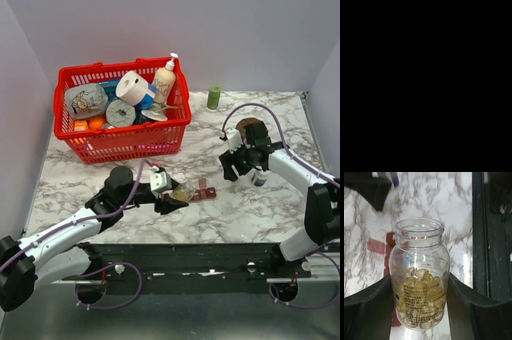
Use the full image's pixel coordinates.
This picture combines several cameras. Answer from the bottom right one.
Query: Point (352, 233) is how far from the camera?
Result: 34.7 centimeters
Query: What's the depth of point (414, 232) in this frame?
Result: 9.7 centimeters
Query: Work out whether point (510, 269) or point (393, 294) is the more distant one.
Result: point (510, 269)
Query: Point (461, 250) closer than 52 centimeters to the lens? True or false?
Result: true
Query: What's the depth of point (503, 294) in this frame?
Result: 28.1 centimeters
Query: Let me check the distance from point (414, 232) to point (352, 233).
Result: 31.3 centimeters
